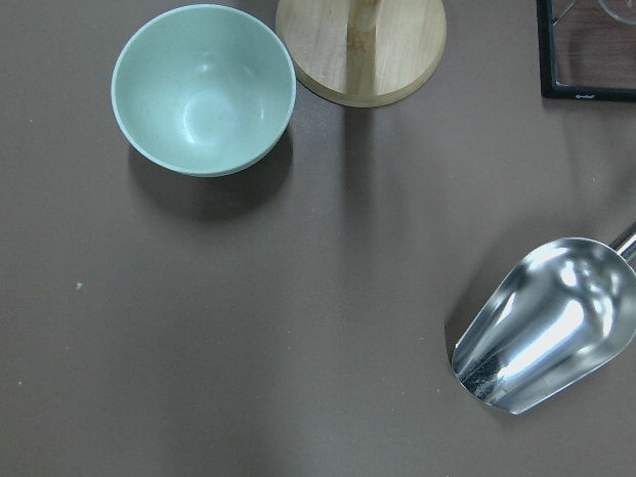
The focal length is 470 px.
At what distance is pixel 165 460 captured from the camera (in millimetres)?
357

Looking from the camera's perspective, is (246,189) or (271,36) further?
(246,189)

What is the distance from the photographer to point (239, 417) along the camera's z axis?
1.194 feet

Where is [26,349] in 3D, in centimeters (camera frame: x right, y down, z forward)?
(-22.6, 8.6, 36.7)

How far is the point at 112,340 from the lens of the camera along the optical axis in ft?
1.215

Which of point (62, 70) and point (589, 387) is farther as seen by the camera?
point (62, 70)

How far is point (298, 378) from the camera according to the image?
37.0 centimetres

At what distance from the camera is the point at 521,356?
0.360 meters

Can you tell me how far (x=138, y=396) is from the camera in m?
0.364

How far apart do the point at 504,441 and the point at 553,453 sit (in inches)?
1.56

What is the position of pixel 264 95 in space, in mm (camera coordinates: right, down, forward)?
(-43, -116, 384)

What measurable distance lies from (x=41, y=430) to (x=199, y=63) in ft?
1.018

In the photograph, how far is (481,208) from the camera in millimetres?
398

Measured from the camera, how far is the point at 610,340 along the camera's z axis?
13.81 inches

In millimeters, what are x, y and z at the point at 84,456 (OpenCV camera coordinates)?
(-175, 163, 356)

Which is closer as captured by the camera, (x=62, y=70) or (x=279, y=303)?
(x=279, y=303)

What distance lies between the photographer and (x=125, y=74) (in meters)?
0.352

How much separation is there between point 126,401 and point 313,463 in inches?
5.92

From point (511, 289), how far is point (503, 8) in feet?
0.852

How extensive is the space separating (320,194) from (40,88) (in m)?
0.254

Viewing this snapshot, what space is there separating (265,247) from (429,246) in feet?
0.443
